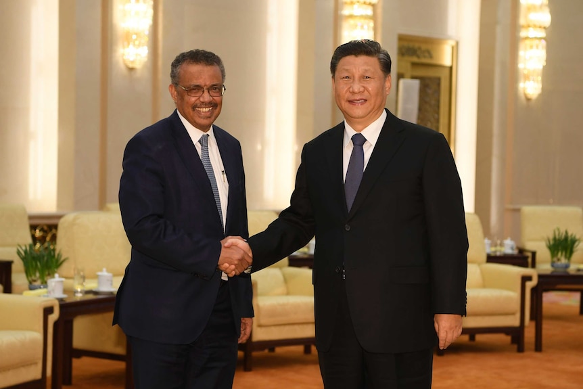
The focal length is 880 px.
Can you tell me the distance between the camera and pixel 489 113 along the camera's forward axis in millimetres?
11055

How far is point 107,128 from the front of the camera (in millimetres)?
8047

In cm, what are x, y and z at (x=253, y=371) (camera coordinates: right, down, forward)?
(-26, 122, 604)

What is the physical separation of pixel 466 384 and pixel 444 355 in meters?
0.98

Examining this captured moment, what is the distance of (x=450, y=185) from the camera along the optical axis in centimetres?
277

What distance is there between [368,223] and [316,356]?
4.01m

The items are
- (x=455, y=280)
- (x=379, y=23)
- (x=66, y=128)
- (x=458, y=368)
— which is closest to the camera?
(x=455, y=280)

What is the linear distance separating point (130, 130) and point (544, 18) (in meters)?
5.77

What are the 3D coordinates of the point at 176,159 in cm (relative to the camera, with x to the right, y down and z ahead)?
(-38, -11, 292)

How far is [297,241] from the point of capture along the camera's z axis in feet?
10.4

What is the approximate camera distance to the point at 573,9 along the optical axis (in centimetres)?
1164

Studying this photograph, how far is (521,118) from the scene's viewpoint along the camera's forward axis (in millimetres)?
11242

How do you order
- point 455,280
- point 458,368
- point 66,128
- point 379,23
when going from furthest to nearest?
point 379,23
point 66,128
point 458,368
point 455,280

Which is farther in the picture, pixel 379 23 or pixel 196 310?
pixel 379 23

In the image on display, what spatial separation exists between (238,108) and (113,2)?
73.4 inches

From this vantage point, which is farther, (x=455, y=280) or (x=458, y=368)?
(x=458, y=368)

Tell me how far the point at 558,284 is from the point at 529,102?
461cm

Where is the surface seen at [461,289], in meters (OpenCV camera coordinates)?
(0.53, 0.30, 2.76)

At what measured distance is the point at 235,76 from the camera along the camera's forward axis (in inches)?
366

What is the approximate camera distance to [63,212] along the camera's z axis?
7805 millimetres

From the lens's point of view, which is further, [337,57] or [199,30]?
[199,30]

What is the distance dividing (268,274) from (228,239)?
12.2 feet

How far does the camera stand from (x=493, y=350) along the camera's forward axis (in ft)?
23.1
